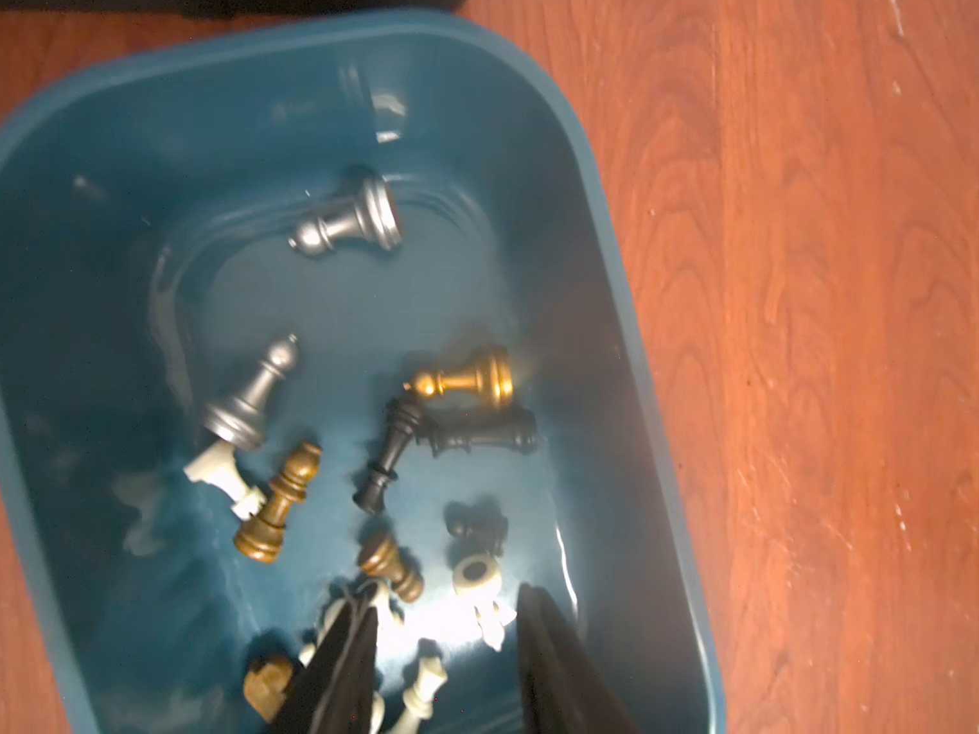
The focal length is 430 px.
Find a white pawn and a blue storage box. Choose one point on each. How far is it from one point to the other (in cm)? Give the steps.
White pawn: pixel (214, 467), depth: about 15.5 cm
Blue storage box: pixel (128, 280), depth: about 15.2 cm
Gap across the image: about 6.9 cm
Depth gap = 15.5 - 15.2 = 0.3 cm
Straight-line distance = sqrt(gap across the image^2 + depth gap^2) = sqrt(6.9^2 + 0.3^2) = 6.9 cm
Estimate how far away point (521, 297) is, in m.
0.175
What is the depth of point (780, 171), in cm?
20.9
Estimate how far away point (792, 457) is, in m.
0.209
